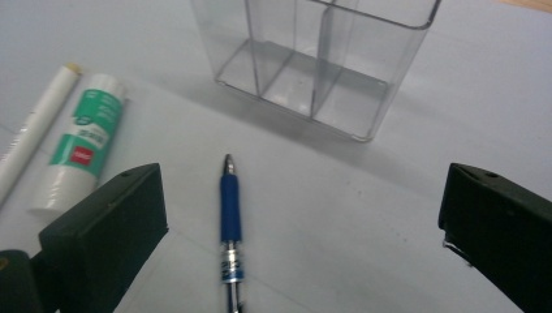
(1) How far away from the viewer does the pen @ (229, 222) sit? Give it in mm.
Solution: 154 mm
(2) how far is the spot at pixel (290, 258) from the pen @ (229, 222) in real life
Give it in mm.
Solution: 38 mm
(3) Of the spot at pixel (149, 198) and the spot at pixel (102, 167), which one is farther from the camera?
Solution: the spot at pixel (102, 167)
